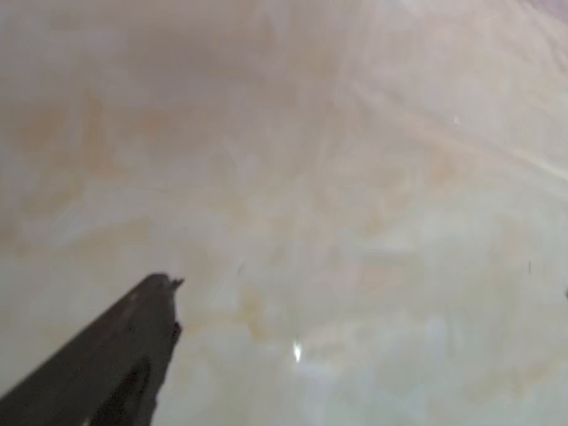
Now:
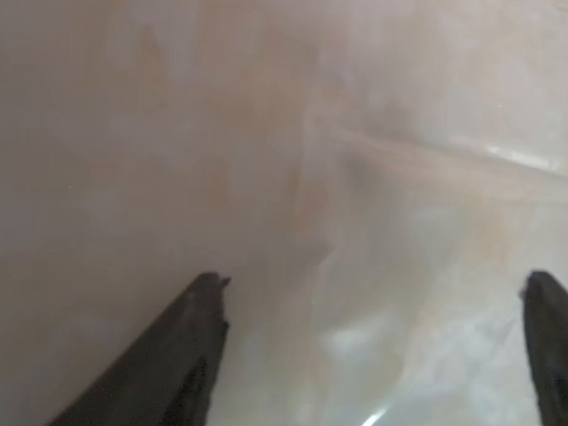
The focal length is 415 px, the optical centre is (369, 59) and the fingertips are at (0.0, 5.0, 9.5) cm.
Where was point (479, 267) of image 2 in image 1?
[436, 185]
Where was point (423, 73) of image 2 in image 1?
[412, 67]
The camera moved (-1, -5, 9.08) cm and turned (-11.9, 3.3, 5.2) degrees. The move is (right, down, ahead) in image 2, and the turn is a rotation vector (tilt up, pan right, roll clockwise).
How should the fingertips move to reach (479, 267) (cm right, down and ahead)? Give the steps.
Same point in image 1: (436, 185)
Lens distortion: small
Corrected for the turn = (436, 185) rotated by (11.9, -3.3, -5.2) degrees = (416, 90)
Parallax in y = 90 - 267 = -177 px
Pixels from centre = 90 - 59 = 31 px
Depth = (focal length * move down - pixels from centre * move ahead) / parallax = (415 * (-5) - 31 * 9.08) / (-177) = (-2075 - 281.48) / (-177) = -2356.48 / (-177) = 13.3 cm
Right of the camera ~ 3.5 cm
Down from the camera ~ 6.2 cm
Offset = (right, down, depth) - fingertips = (3.5, 6.2, 13.3) - (0.0, 5.0, 9.5) = (3.5, 1.2, 3.8) cm
Between the fingers? no
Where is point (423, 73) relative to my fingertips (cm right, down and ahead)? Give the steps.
Same point in image 1: (412, 67)
Lens distortion: small
Corrected for the turn = (412, 67) rotated by (11.9, -3.3, -5.2) degrees = (385, -23)
Parallax in y = -23 - 73 = -96 px
Pixels from centre = -23 - 59 = -82 px
Depth = (focal length * move down - pixels from centre * move ahead) / parallax = (415 * (-5) - (-82) * 9.08) / (-96) = (-2075 - (-744.56)) / (-96) = -1330.44 / (-96) = 13.9 cm
Right of the camera = (x - centre x) * depth / focal length = (423 - 369) * 13.9 / 415 = 1.8 cm
Down from the camera = (y - centre y) * depth / focal length = (73 - 59) * 13.9 / 415 = 0.5 cm
Offset = (right, down, depth) - fingertips = (1.8, 0.5, 13.9) - (0.0, 5.0, 9.5) = (1.8, -4.5, 4.4) cm
Between the fingers? no
